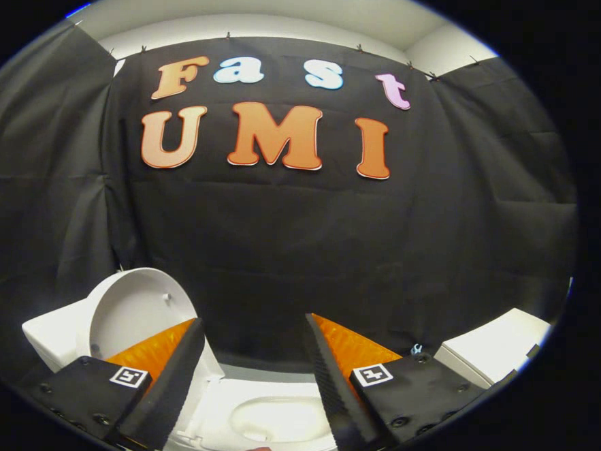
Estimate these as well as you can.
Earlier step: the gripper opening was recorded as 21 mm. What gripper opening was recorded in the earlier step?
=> The recorded gripper opening was 21 mm.
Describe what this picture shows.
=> A fisheye view past two black and orange gripper fingers shows white objects at the bottom and a black cloth backdrop with colourful letters.
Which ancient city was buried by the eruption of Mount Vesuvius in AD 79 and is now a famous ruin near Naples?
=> Pompeii
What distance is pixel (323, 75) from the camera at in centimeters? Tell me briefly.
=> 90.1 centimeters or so.
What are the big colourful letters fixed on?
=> The letters are on the black cloth hanging at the back.
